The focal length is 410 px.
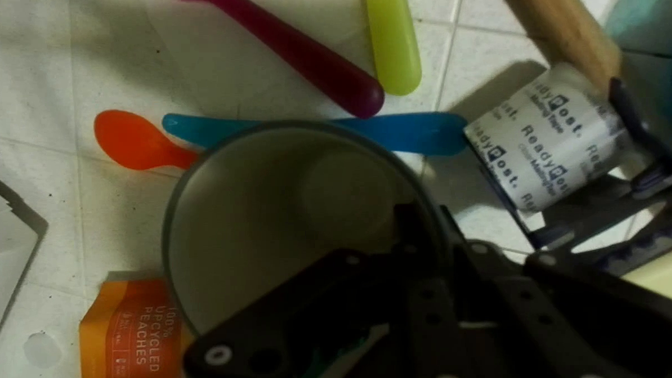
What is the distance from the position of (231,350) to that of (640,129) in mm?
164

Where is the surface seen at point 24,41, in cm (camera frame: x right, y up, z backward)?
(-18.6, 8.8, -25.1)

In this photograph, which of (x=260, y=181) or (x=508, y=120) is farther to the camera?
(x=260, y=181)

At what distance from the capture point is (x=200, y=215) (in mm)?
171

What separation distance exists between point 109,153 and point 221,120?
0.269 ft

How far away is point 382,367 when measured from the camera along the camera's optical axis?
8.4cm

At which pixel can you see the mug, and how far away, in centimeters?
[236, 224], 18.8 centimeters

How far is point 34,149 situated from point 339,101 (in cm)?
20.8

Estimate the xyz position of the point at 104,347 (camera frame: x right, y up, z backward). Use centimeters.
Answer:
(-13.6, -9.3, -24.3)

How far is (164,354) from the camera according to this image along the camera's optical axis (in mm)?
242

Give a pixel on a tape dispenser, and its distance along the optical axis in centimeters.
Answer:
[543,147], 16.1 centimeters

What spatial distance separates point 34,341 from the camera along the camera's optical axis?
0.322 metres

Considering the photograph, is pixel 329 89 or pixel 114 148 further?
pixel 114 148

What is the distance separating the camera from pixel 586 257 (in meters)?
0.151

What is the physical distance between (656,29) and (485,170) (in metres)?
0.100

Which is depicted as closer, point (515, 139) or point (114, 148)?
point (515, 139)

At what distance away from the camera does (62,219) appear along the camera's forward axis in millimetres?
284

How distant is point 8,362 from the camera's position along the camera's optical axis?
0.337 m

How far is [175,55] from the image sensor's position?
23.2cm
